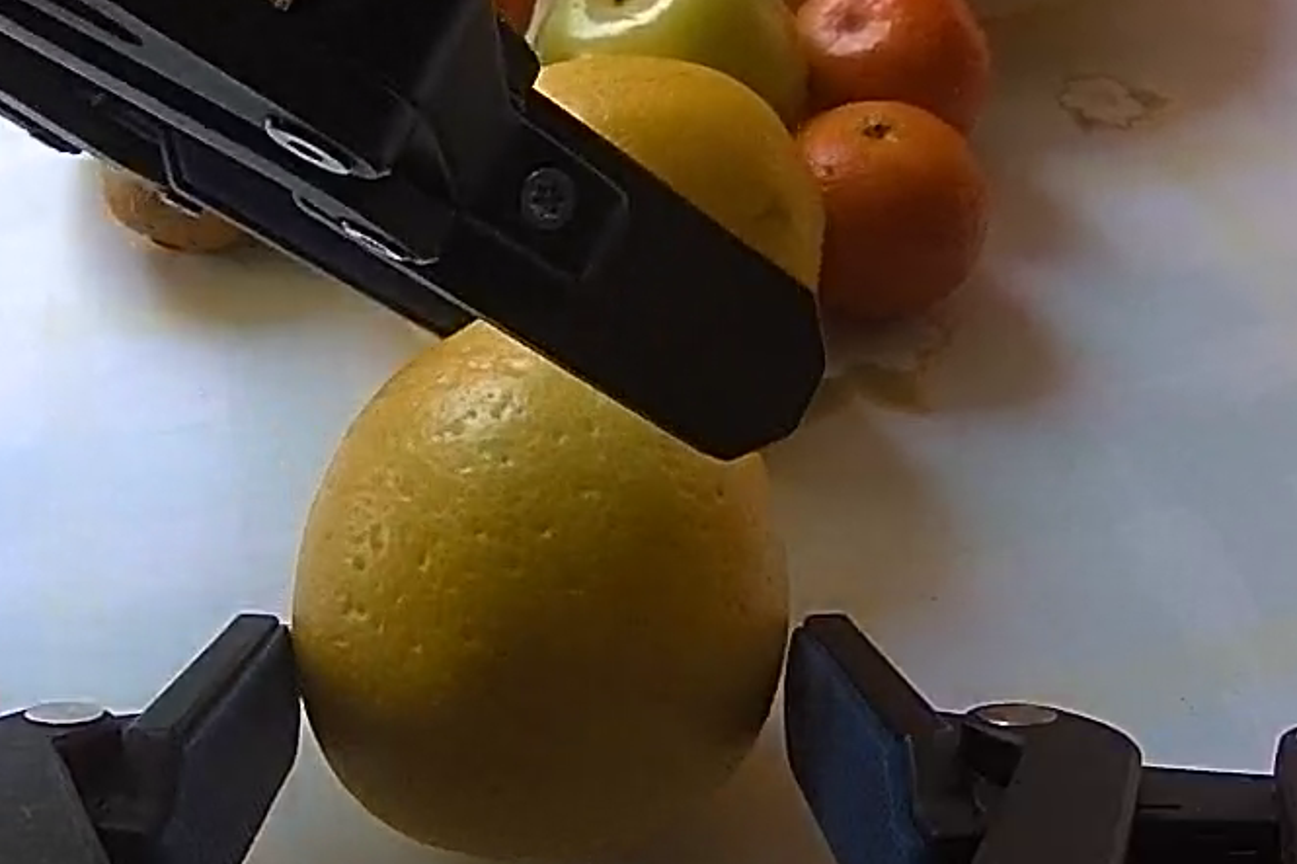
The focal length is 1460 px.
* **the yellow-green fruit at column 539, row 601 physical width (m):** 0.045
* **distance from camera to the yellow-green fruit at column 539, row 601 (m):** 0.117
